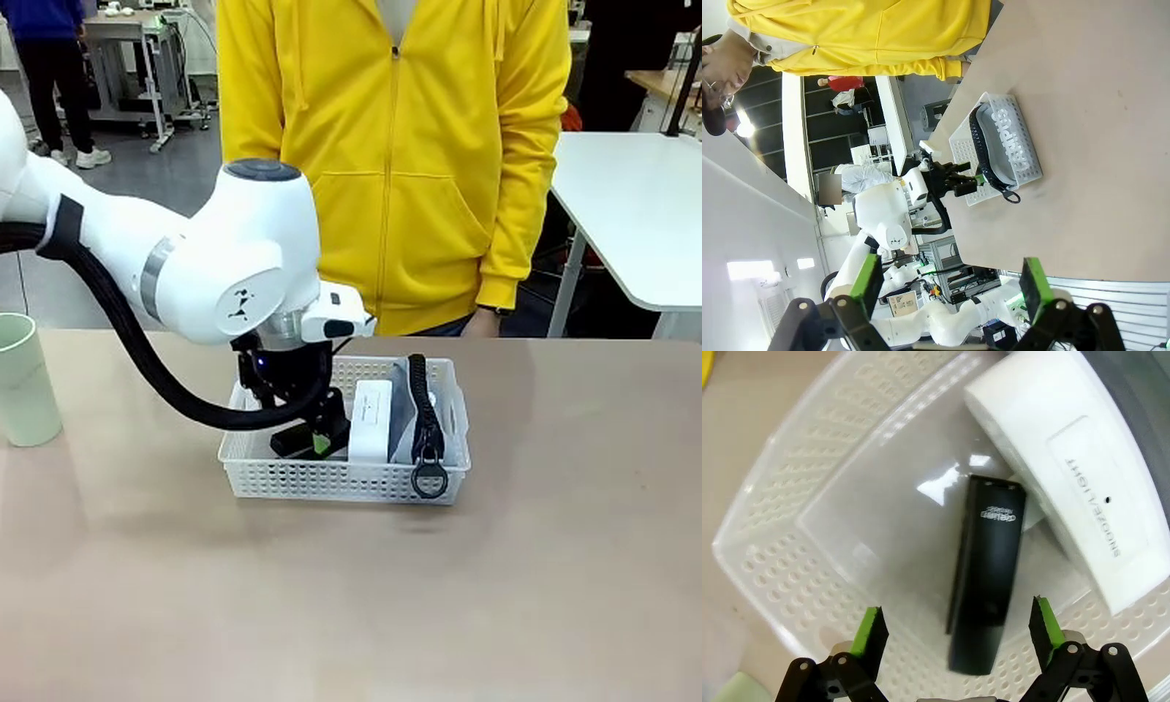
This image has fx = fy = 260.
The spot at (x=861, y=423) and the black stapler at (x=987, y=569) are 11.4 cm apart.
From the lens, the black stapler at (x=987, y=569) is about 15.5 cm away.
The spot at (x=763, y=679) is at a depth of 26.3 cm.
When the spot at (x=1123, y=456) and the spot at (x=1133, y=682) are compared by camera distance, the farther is the spot at (x=1123, y=456).
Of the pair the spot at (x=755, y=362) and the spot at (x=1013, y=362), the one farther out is the spot at (x=755, y=362).
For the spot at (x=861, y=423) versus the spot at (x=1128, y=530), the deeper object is the spot at (x=861, y=423).
